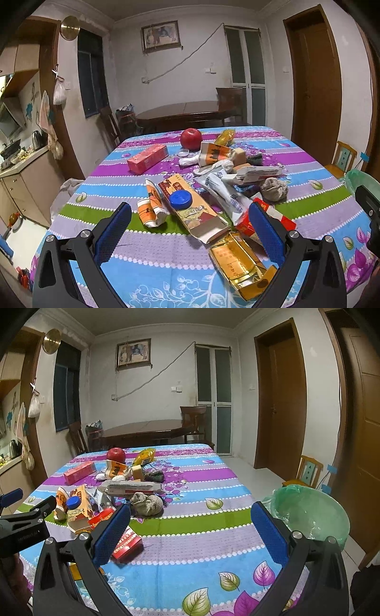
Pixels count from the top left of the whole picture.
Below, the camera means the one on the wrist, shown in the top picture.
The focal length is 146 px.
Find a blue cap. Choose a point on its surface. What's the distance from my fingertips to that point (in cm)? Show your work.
Where the fingertips would meet: at (190, 199), depth ≈ 13.1 cm
Blue cap: at (180, 199), depth ≈ 24.6 cm
Ahead = object depth - fingertip depth = 24.6 - 13.1 = 11.5 cm
Right of the fingertips ≈ -1.6 cm
Down from the fingertips ≈ 3.1 cm
Straight-line distance = √(ahead² + right² + down²) = √(11.5² + (-1.6)² + 3.1²) = 12.0 cm
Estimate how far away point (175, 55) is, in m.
1.857
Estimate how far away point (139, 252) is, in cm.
19.3
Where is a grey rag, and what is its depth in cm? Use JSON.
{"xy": [273, 188], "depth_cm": 24.3}
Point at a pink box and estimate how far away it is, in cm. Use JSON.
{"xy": [147, 159], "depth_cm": 42.1}
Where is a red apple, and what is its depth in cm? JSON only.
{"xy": [191, 139], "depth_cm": 48.9}
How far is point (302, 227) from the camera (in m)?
0.184
